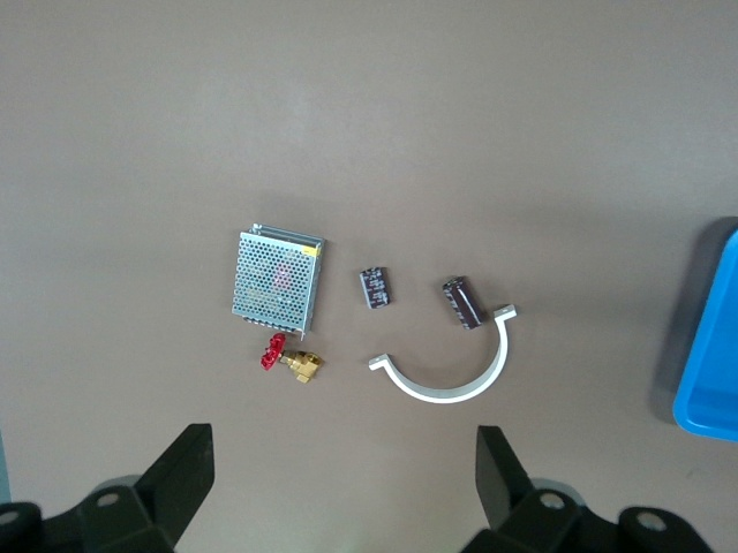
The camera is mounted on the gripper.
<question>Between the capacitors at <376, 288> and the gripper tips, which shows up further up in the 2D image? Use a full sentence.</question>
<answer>In the 2D image, the capacitors at <376, 288> appears further up.</answer>
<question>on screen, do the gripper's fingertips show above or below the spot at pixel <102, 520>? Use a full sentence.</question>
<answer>The gripper's fingertips appear above the spot at pixel <102, 520> in the shot.</answer>
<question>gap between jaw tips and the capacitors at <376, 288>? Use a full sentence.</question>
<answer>The distance separating the capacitors at <376, 288> from the fingertips is 0.396 m.</answer>
